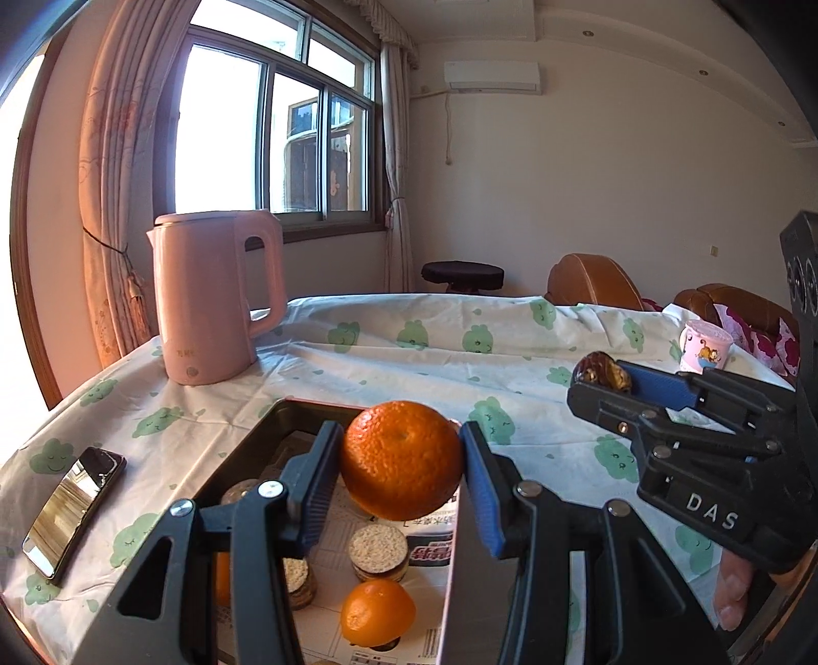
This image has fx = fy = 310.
In this image, is the orange @ (x=402, y=453) narrower than 7.7cm? Yes or no?
yes

Please determine how far apart the orange @ (x=402, y=453) and the kettle @ (x=208, y=331) are. Use cm. Number only.
33.9

Is the kettle @ (x=208, y=331) or is the orange @ (x=402, y=453) the farther one from the camera?
kettle

